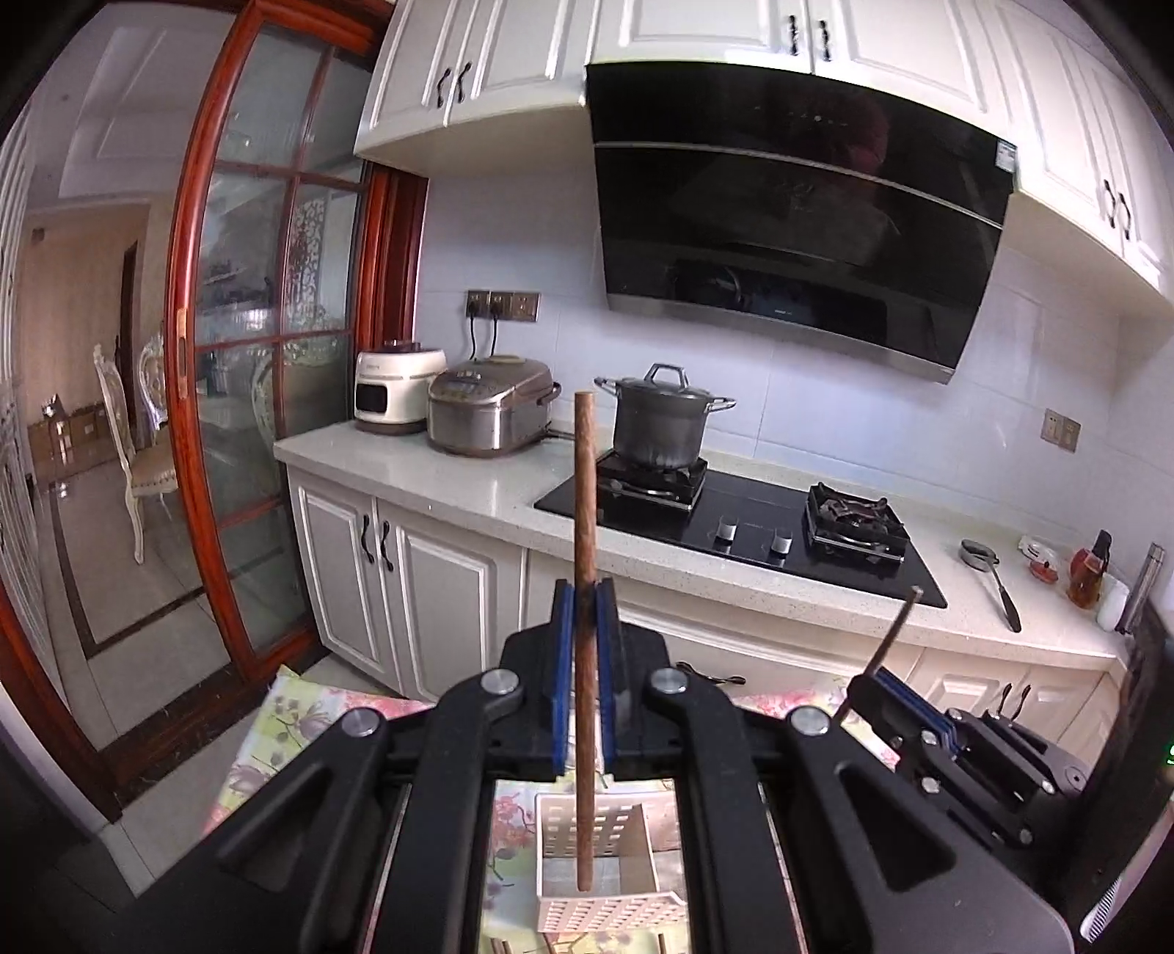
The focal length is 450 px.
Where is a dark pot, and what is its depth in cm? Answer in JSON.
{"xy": [658, 419], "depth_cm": 86.6}
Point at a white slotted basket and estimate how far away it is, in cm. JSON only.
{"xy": [633, 833], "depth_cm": 26.1}
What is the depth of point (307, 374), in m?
1.234
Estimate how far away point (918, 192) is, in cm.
56.9
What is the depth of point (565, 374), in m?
1.295
